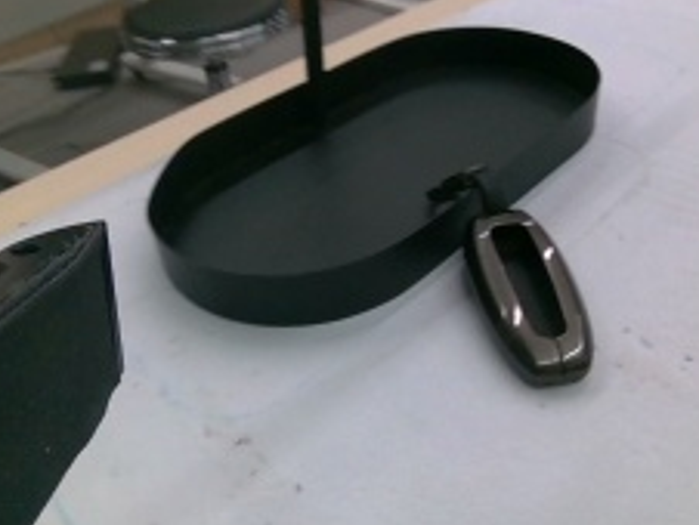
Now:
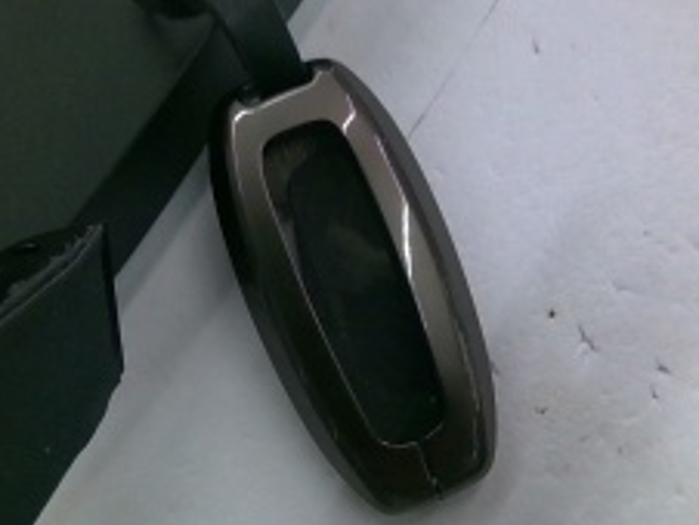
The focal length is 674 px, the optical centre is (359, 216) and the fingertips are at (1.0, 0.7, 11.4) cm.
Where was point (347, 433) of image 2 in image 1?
[515, 337]
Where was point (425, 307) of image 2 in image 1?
[559, 289]
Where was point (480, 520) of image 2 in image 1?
[585, 404]
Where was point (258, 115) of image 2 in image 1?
[489, 221]
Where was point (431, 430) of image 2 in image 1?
[559, 335]
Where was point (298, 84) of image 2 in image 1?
[508, 213]
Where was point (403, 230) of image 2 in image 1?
[550, 260]
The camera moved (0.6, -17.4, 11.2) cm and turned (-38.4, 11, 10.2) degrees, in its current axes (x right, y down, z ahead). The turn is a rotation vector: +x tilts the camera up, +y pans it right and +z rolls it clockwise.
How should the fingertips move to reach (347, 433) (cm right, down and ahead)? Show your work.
Same point in image 1: (515, 337)
Lens distortion: small
With the camera's turn undone = (515, 337) rotated by (38.4, -11, -10.2) degrees = (366, -164)
Parallax in y = -164 - 433 = -597 px
Pixels from centre = -164 - 216 = -380 px
Depth = (focal length * move down - pixels from centre * move ahead) / parallax = (674 * (-17.4) - (-380) * 11.2) / (-597) = (-11727.6 - (-4256)) / (-597) = -7471.6 / (-597) = 12.5 cm
Right of the camera = (x - centre x) * depth / focal length = (347 - 359) * 12.5 / 674 = -0.2 cm
Down from the camera = (y - centre y) * depth / focal length = (433 - 216) * 12.5 / 674 = 4.0 cm
From the fingertips = (right, down, depth) - fingertips = (-0.2, 4.0, 12.5) - (1.0, 0.7, 11.4) = (-1.2, 3.3, 1.1) cm
If I closed now, would that point be between the fingertips? no
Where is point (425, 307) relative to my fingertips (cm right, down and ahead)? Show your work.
Same point in image 1: (559, 289)
Lens distortion: small
With the camera's turn undone = (559, 289) rotated by (38.4, -11, -10.2) degrees = (409, -234)
Parallax in y = -234 - 307 = -541 px
Pixels from centre = -234 - 216 = -450 px
Depth = (focal length * move down - pixels from centre * move ahead) / parallax = (674 * (-17.4) - (-450) * 11.2) / (-541) = (-11727.6 - (-5040)) / (-541) = -6687.6 / (-541) = 12.4 cm
Right of the camera = (x - centre x) * depth / focal length = (425 - 359) * 12.4 / 674 = 1.2 cm
Down from the camera = (y - centre y) * depth / focal length = (307 - 216) * 12.4 / 674 = 1.7 cm
From the fingertips = (right, down, depth) - fingertips = (1.2, 1.7, 12.4) - (1.0, 0.7, 11.4) = (0.2, 1.0, 1.0) cm
If I closed now, would that point be between the fingertips? maybe
